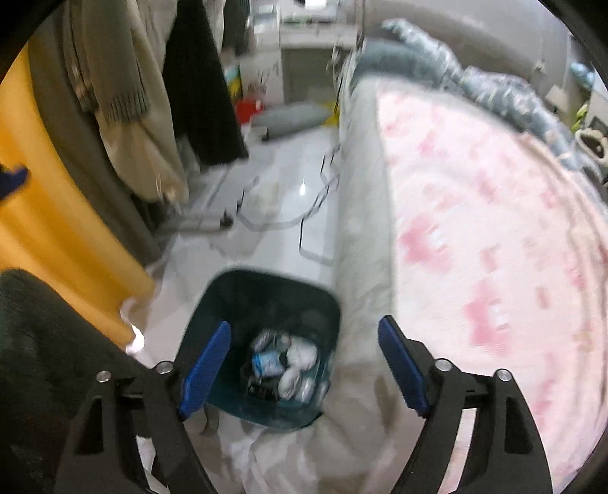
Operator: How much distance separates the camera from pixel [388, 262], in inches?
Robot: 8.3 inches from the camera.
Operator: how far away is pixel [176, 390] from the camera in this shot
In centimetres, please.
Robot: Roughly 6.1 centimetres.
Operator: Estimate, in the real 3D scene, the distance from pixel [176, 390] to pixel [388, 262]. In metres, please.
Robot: Roughly 0.198 metres.
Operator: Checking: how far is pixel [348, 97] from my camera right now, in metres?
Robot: It's 0.825 metres away.
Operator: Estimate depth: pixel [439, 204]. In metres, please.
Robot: 0.227 metres, roughly.
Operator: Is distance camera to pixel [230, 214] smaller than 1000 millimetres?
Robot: Yes
